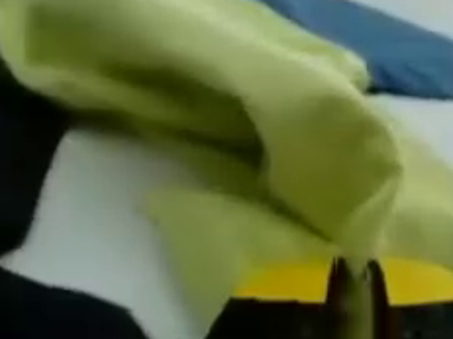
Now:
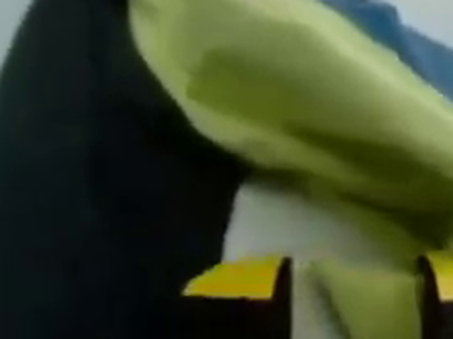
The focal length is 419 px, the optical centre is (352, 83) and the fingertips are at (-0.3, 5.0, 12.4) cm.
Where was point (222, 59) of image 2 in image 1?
[51, 22]
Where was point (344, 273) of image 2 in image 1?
[172, 205]
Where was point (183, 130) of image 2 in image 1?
[17, 88]
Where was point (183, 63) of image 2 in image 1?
[23, 34]
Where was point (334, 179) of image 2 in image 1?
[160, 119]
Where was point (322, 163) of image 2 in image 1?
[149, 106]
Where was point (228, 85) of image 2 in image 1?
[58, 45]
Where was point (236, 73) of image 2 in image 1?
[64, 33]
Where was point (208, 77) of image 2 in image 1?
[42, 41]
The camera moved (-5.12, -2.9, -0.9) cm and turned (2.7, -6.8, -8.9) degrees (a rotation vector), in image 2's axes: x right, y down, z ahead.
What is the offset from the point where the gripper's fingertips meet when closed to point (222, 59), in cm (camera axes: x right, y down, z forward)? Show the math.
Match in image 1: (51, 22)
Lens distortion: too large to triangulate
Depth ~ 15.8 cm
Right of the camera ~ -5.1 cm
Down from the camera ~ -0.9 cm
Offset = (right, down, depth) - fingertips = (-5.1, -0.9, 15.8) - (-0.3, 5.0, 12.4) = (-4.8, -5.9, 3.4) cm
Between the fingers? no
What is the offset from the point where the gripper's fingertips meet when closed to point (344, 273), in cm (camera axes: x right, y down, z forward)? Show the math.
Match in image 1: (172, 205)
Lens distortion: too large to triangulate
Depth ~ 14.0 cm
Right of the camera ~ -0.3 cm
Down from the camera ~ 6.9 cm
Offset = (right, down, depth) - fingertips = (-0.3, 6.9, 14.0) - (-0.3, 5.0, 12.4) = (0.0, 1.9, 1.6) cm
Between the fingers? no
